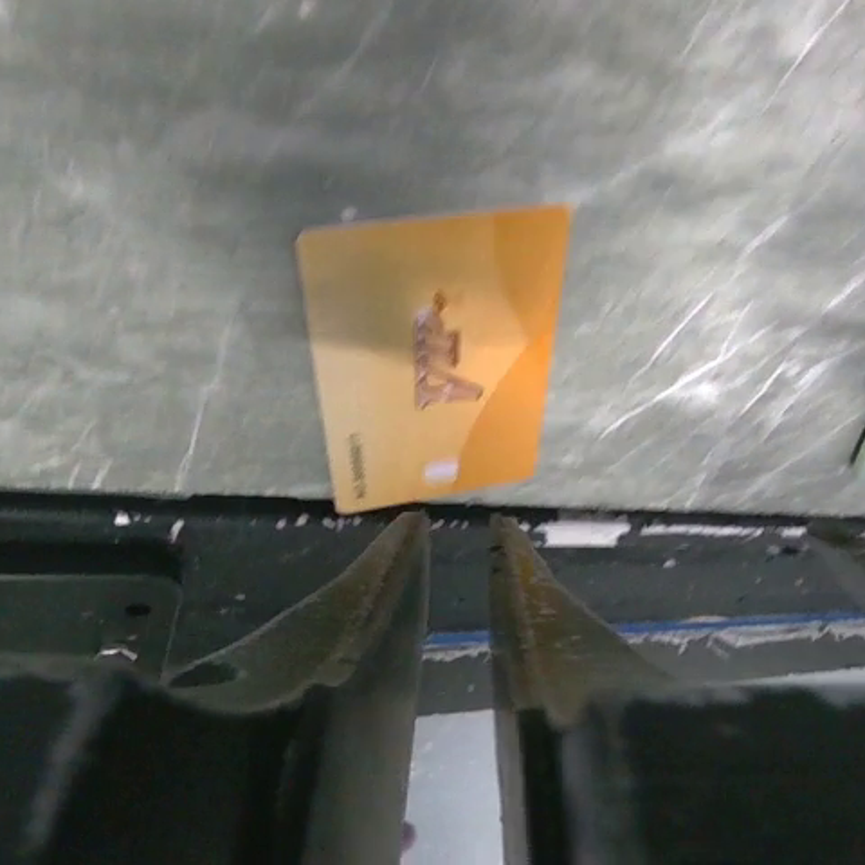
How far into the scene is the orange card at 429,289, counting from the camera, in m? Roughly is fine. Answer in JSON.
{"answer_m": 0.16}
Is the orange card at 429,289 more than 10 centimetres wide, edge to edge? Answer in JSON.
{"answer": false}
